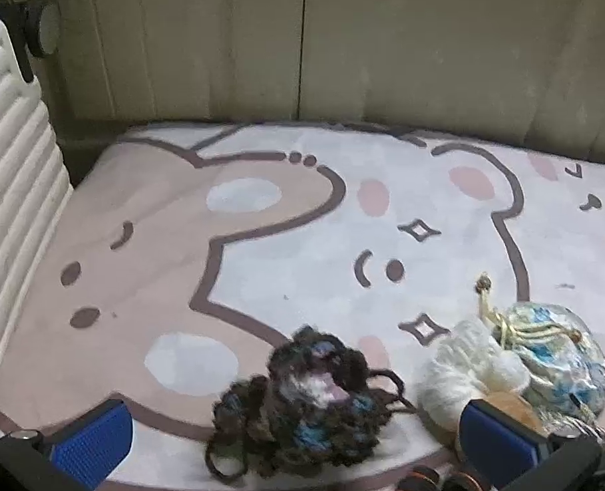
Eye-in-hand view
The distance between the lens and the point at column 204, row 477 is 26.5 cm.
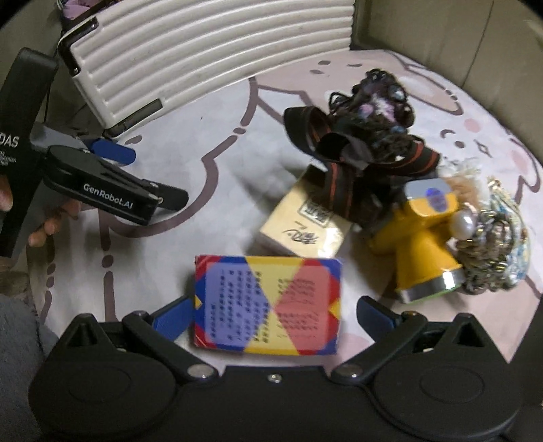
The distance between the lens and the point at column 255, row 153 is 24.5 cm.
